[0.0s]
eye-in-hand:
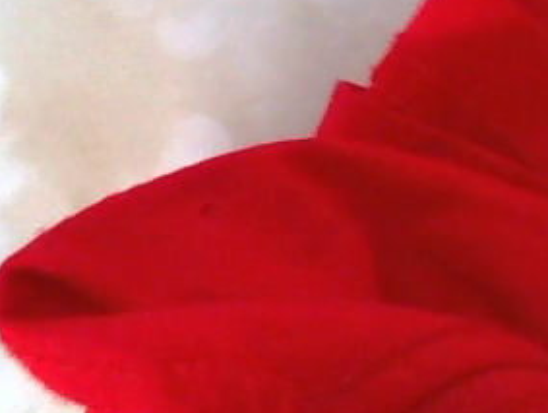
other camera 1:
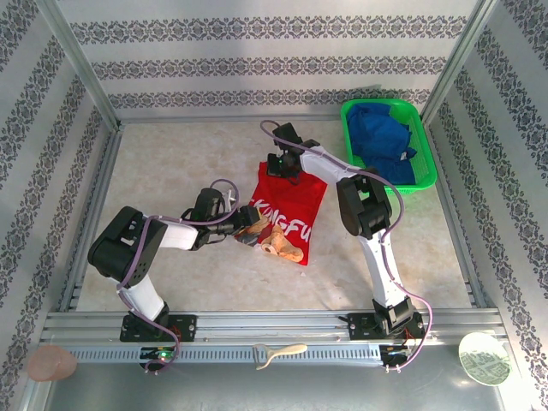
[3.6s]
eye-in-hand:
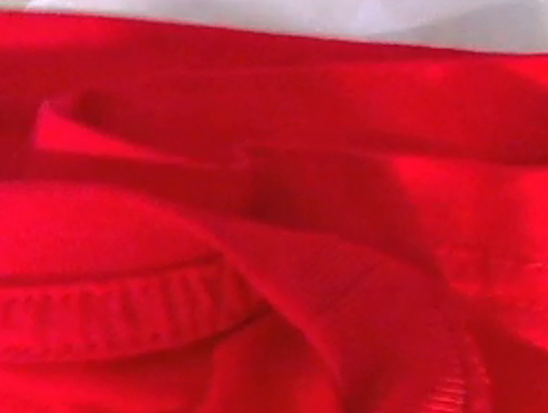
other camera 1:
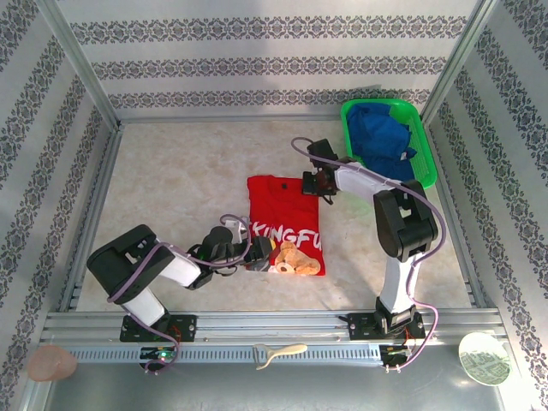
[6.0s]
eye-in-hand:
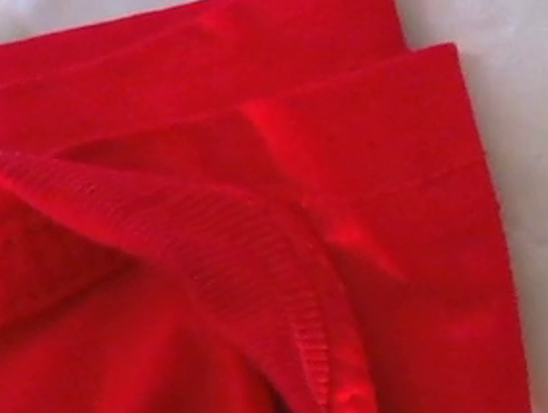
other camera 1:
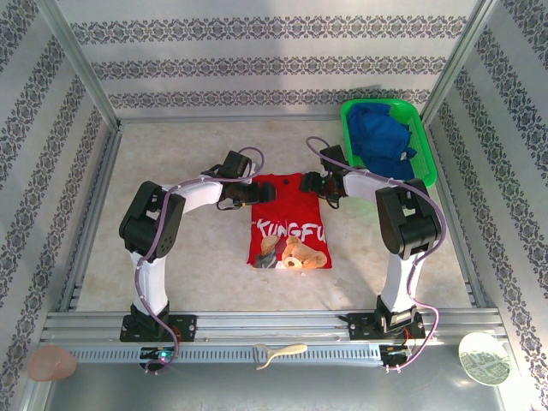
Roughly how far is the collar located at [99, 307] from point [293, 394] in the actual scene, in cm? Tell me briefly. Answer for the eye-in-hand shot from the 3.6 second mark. 3.5 centimetres or so.
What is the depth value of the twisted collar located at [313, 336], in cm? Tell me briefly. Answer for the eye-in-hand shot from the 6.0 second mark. Close to 8.4 centimetres.
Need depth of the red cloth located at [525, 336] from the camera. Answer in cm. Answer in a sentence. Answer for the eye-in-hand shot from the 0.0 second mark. The camera is 9.5 centimetres from the red cloth located at [525, 336].
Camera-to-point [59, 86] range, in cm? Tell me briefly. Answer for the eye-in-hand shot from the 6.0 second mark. Estimated at 11.3 centimetres.
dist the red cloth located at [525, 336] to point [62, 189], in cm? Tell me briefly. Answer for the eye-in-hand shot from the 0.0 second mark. About 8.8 centimetres.
